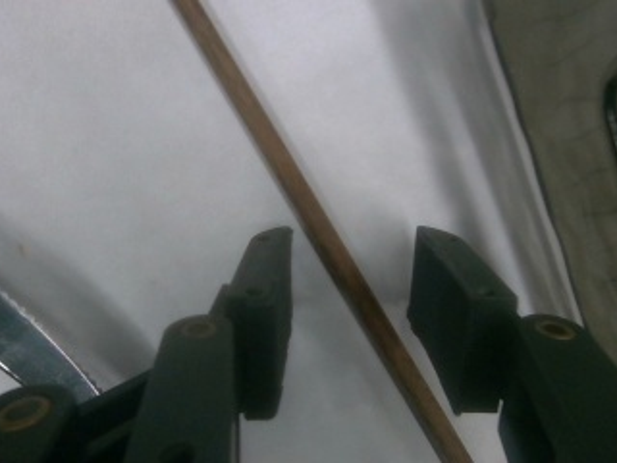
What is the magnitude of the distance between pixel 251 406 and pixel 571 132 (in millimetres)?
86

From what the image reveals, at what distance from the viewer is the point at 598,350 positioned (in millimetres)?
61

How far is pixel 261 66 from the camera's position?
0.104m

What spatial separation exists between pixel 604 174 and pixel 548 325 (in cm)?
3.8

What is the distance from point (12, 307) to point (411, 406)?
10.3 centimetres

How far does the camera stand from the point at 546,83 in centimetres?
9.1

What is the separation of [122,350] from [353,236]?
2.69 inches

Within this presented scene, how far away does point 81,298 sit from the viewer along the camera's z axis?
0.358 feet

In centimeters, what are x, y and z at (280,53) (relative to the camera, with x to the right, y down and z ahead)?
(-0.7, -4.4, 10.4)

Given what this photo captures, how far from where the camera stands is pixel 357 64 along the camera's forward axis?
0.106 meters

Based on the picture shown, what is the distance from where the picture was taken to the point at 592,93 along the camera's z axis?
0.080 meters

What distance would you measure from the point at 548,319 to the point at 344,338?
0.058m

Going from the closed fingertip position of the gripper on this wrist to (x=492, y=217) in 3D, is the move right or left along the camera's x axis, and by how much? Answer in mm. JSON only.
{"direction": "right", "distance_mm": 39}

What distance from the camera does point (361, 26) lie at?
0.104 meters

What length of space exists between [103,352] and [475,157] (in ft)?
0.365

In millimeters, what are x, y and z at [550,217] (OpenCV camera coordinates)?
(65, -4, 110)

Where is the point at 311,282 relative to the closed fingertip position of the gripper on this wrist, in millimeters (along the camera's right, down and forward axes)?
(-10, 7, 0)

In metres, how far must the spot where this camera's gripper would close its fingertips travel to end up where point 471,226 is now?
0.034

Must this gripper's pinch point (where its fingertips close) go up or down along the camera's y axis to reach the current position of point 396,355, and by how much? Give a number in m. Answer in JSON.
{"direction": "down", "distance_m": 0.027}

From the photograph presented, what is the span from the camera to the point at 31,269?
4.23 inches

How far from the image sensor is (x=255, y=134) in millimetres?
106

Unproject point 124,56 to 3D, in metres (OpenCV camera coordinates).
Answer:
(-0.045, -0.042, 0.102)
